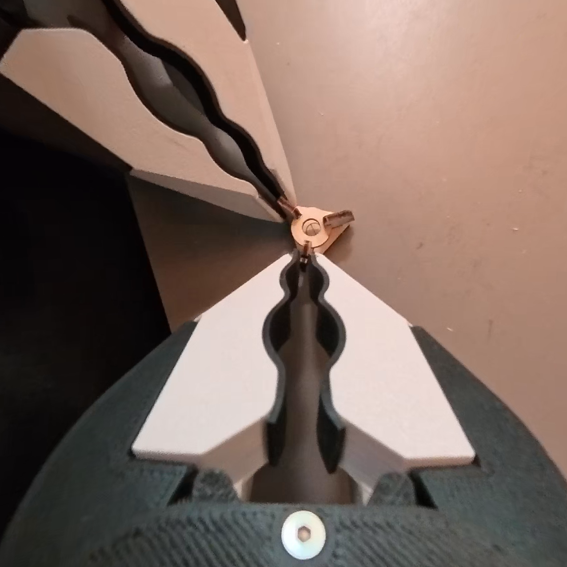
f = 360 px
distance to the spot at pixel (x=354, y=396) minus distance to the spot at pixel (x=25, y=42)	-30 mm.
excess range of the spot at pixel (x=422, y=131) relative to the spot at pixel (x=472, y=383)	82 mm.
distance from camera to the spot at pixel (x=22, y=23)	106 mm.
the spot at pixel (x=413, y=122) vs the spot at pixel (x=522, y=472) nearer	The spot at pixel (x=522, y=472).
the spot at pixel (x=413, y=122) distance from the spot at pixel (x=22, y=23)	142 mm.
